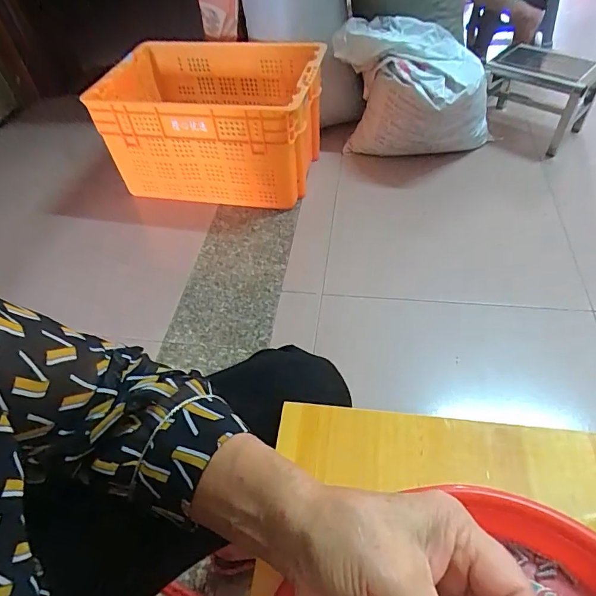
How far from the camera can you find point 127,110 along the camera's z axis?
111.2 centimetres

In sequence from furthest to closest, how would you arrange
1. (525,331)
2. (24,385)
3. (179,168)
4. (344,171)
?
(344,171) > (179,168) > (525,331) > (24,385)

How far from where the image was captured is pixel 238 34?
4.734ft

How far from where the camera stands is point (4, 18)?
67.69 inches

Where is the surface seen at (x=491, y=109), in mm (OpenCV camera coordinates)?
(722, -702, 1640)

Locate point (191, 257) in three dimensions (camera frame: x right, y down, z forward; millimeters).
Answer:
(-339, -128, 1405)

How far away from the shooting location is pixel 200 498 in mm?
257

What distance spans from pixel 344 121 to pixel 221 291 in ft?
2.736

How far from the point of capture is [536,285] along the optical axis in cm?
145.9

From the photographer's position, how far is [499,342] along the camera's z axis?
3.347 ft

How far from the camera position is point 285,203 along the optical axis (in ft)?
4.186

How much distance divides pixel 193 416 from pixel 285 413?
0.078m

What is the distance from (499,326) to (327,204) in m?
0.807

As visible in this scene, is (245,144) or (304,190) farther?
(304,190)

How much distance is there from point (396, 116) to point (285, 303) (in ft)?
2.253

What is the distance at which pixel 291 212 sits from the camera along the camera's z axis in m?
1.300

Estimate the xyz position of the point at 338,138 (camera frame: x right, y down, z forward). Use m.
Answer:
(0.137, -0.541, 1.496)

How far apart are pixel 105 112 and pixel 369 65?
781 millimetres

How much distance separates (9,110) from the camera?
1.688m

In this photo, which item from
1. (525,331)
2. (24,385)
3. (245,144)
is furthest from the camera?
(245,144)

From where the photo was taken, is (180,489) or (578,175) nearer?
(180,489)

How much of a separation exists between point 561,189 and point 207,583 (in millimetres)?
1406

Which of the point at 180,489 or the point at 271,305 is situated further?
the point at 271,305
